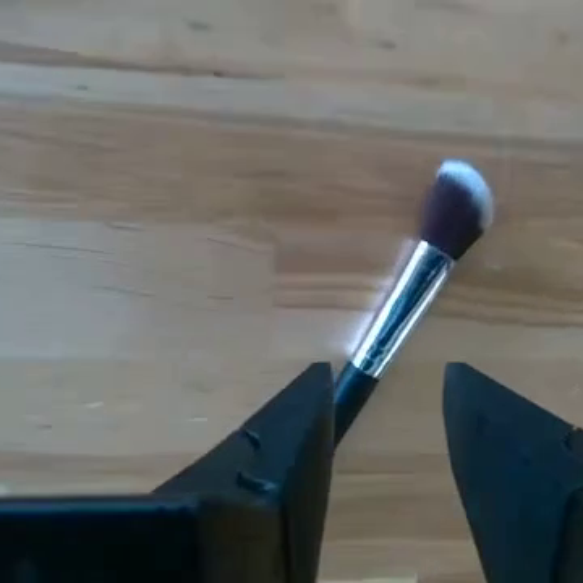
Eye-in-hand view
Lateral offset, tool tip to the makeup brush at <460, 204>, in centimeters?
right: 2.5
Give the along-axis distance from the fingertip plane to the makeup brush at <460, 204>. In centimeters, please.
7.1
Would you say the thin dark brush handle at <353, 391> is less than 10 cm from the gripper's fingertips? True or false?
true
